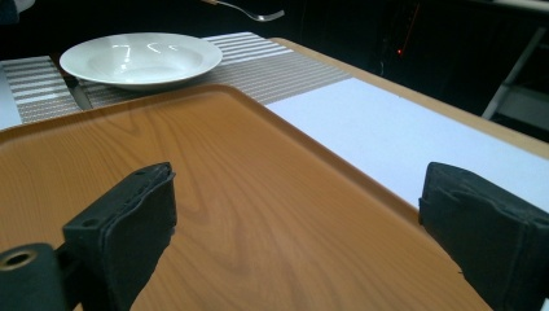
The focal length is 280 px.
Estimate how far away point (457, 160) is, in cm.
31.9
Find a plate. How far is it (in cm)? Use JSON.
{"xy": [139, 58], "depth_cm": 43.8}
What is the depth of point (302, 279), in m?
0.183
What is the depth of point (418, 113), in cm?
40.2
